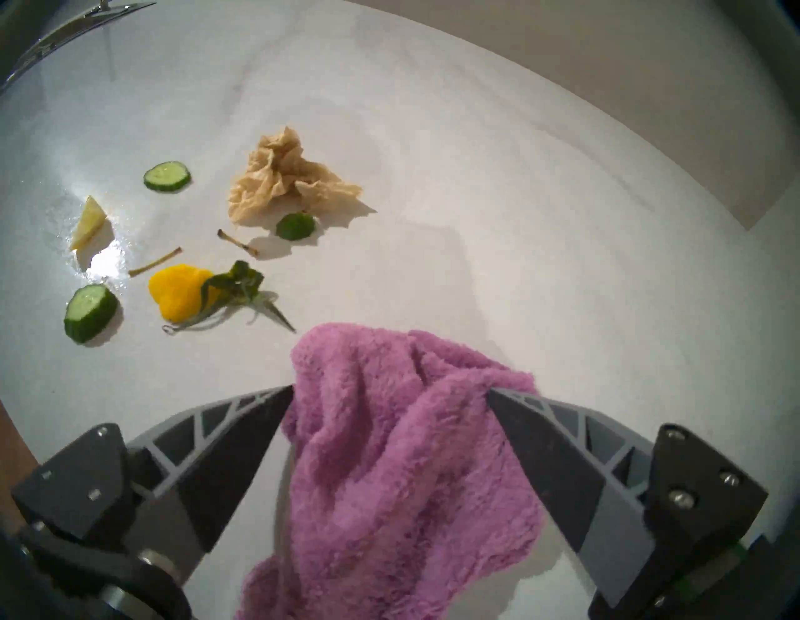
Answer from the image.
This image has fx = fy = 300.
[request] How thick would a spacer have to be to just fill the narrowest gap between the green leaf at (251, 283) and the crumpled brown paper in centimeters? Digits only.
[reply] 3
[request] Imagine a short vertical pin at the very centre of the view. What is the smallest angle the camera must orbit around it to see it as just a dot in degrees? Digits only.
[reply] 34
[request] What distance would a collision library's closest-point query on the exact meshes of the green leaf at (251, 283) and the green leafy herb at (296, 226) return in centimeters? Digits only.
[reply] 3
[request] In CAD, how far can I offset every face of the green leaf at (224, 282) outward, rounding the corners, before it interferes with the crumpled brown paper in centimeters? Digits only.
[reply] 4
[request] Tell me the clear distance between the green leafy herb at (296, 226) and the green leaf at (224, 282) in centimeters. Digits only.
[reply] 4
